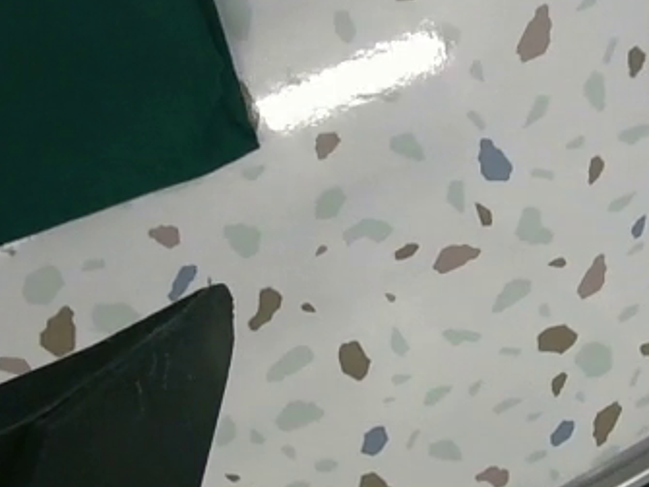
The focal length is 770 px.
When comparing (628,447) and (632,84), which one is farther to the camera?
(628,447)

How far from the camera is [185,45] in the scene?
257 millimetres

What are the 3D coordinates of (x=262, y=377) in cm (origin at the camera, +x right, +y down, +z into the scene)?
(-2.4, 5.5, 32.3)

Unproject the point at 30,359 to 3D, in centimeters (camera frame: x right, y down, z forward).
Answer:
(-10.5, 4.2, 29.8)

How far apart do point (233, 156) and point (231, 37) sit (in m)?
0.04

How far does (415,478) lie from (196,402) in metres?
0.25

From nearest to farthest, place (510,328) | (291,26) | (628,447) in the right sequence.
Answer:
(291,26) < (510,328) < (628,447)

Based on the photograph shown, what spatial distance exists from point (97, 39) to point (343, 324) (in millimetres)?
144

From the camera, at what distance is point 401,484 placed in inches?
14.35

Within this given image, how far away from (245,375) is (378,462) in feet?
0.27

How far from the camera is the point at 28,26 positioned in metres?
0.25

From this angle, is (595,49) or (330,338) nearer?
(595,49)

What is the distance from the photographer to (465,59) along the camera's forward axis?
285 mm

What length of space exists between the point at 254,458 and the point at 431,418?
0.08 metres

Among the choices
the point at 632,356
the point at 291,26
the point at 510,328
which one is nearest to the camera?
the point at 291,26

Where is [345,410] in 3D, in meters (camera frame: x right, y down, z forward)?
(0.010, 0.073, 0.340)

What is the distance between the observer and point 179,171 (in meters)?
0.27

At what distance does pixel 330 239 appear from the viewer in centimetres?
30.4

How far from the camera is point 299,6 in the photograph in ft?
0.87

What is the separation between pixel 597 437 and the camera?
383 mm

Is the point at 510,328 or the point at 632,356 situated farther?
the point at 632,356

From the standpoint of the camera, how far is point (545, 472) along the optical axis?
15.13 inches

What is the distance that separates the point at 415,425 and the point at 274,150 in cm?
14.8
